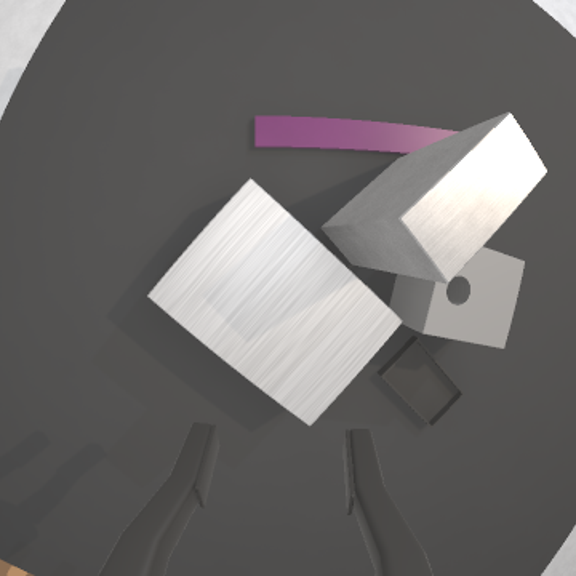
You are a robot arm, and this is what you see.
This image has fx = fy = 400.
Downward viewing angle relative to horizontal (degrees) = 79
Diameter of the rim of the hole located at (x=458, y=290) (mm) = 22
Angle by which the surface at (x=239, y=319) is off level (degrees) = 0
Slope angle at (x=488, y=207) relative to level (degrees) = 0
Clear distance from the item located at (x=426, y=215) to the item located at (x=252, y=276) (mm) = 12
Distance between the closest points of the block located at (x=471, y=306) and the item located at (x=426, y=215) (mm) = 14
